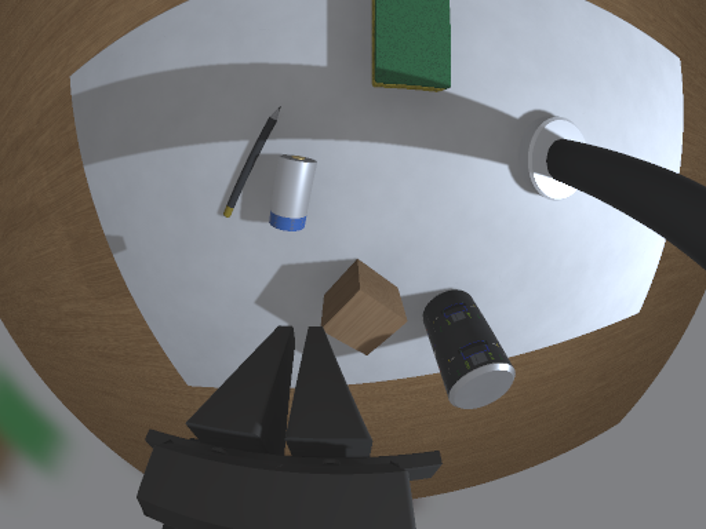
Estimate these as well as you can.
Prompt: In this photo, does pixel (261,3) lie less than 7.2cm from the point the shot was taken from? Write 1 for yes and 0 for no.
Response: 0

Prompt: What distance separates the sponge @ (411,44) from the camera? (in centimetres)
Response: 16.3

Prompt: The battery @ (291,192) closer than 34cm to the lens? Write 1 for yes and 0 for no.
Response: 1

